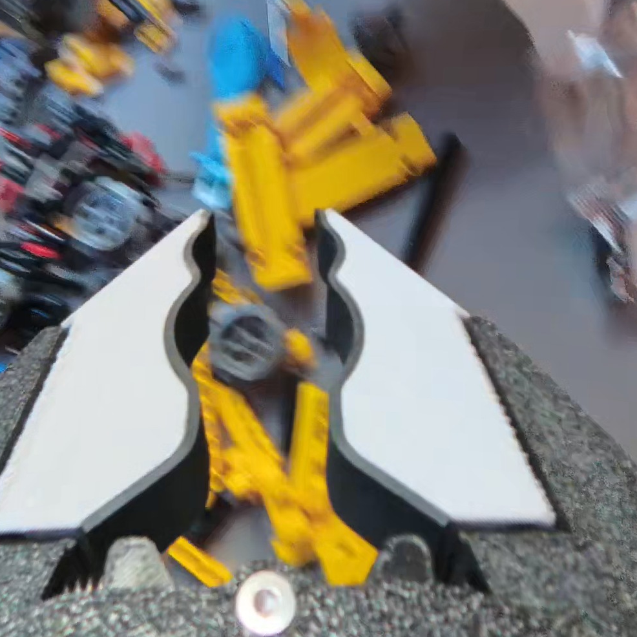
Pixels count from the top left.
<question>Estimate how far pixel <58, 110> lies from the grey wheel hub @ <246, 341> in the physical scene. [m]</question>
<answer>0.157 m</answer>
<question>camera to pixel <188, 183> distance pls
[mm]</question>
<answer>255 mm</answer>
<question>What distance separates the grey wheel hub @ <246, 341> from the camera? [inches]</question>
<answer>9.6 in</answer>
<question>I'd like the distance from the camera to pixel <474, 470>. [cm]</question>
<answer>7.4 cm</answer>
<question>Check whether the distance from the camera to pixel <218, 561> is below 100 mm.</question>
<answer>no</answer>
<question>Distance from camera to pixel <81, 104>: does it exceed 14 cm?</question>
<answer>yes</answer>
